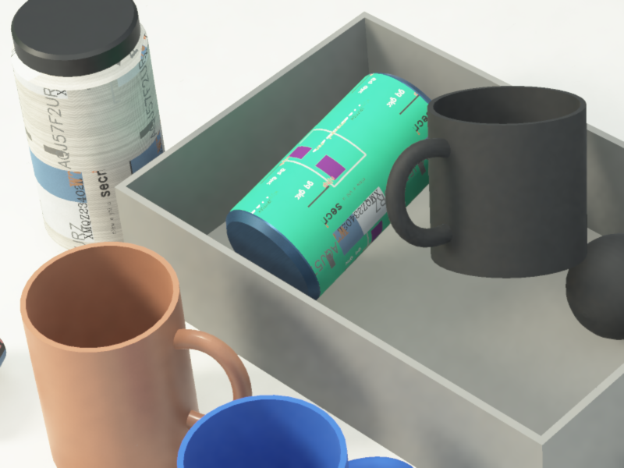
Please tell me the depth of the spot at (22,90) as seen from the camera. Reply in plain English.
Maybe 1.33 meters.
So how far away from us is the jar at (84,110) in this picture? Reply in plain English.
Estimated at 1.32 meters.
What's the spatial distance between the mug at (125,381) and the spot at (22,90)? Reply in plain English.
Approximately 0.21 meters.
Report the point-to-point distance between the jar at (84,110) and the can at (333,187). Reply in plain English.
It's about 0.14 meters.
